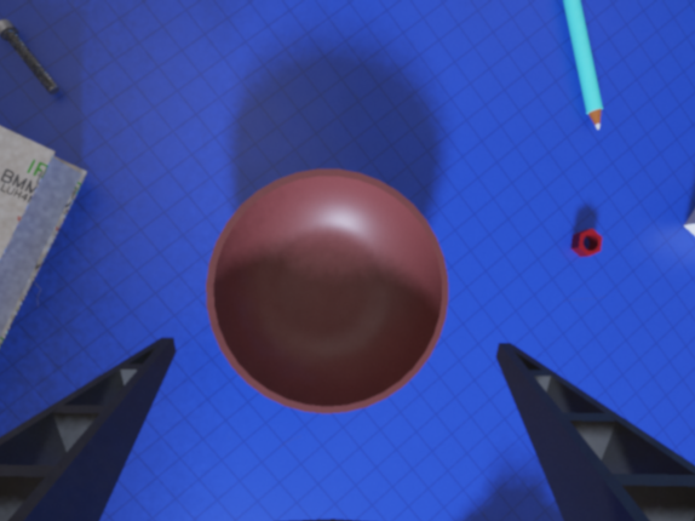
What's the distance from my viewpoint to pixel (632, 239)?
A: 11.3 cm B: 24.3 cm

B

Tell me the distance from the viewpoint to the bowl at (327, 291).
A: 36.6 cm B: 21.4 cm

B

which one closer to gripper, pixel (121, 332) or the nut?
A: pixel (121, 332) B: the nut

A

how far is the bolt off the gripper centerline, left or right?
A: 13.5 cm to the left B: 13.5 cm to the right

A

